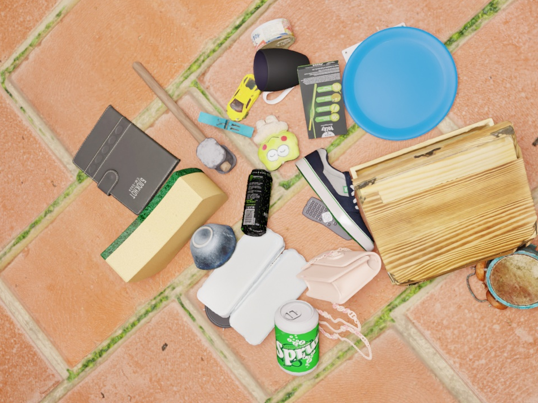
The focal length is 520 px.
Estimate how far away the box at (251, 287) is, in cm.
106.5
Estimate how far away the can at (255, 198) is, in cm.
107.9
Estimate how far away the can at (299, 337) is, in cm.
104.4
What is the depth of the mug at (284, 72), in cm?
106.9
